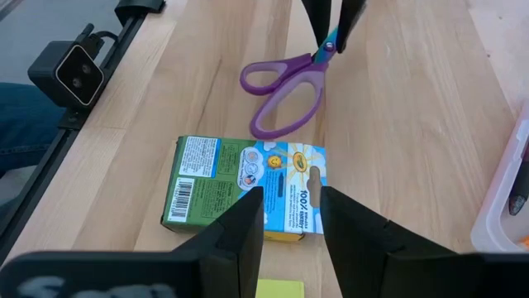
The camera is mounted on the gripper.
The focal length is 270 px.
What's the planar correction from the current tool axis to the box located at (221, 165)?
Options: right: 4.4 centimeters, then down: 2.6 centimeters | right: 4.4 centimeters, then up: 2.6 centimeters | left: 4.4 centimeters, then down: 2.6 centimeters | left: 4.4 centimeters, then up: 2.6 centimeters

left: 4.4 centimeters, then down: 2.6 centimeters

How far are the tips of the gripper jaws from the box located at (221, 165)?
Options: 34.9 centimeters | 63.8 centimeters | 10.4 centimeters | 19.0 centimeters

10.4 centimeters

